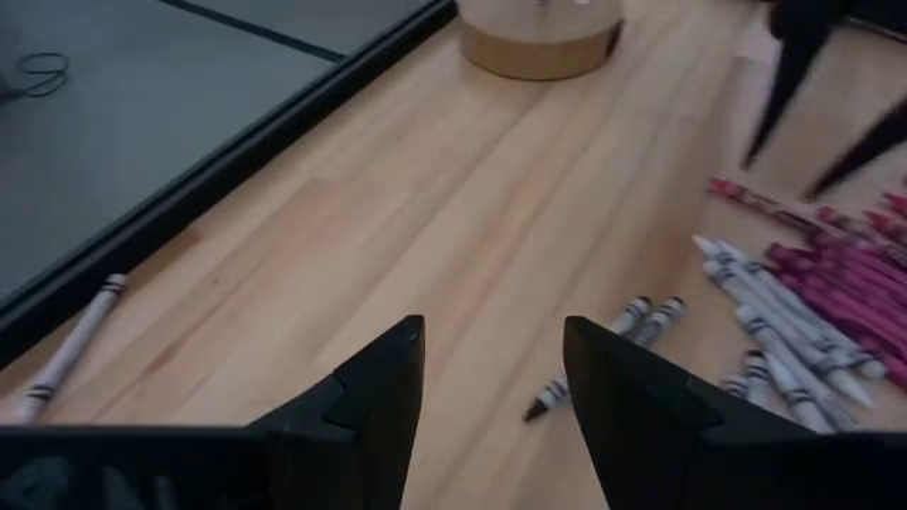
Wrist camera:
I want to know the distance between the gripper fingertips and the silvery crayon seen at (726, 276). Answer in m. 0.191
depth of the silvery-grey crayon seen at (801, 404)
Answer in m. 0.202
How far left/right must the TCP travel to sit in line with the silvery-grey crayon seen at (801, 404)? Answer in m. right 0.143
